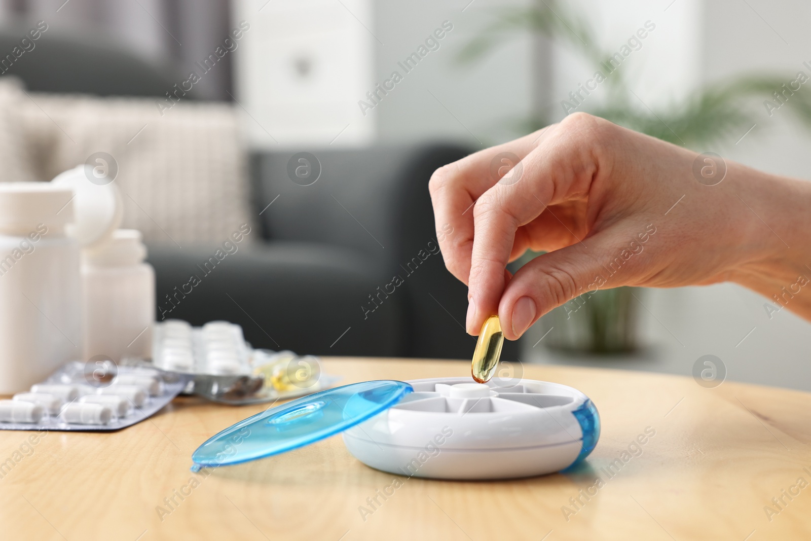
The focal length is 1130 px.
From the camera's viewpoint, the farther of the white pill organizer at pixel x=425, y=427 and the blister pack of pills at pixel x=233, y=363 is the blister pack of pills.
The white plastic pill bottle at pixel x=117, y=297 is at a depth of 57.6 cm.
In this image, the depth of the blue transparent lid at pixel x=298, y=422 is roughly 40.9 cm.
The distance separating the blister pack of pills at pixel x=233, y=363 and the white plastic pill bottle at pixel x=117, y=297 is roughly 8.7 cm.
The white bottle cap at pixel x=91, y=205 and the spot at x=629, y=207 differ in depth, and the closer of them is the spot at x=629, y=207.
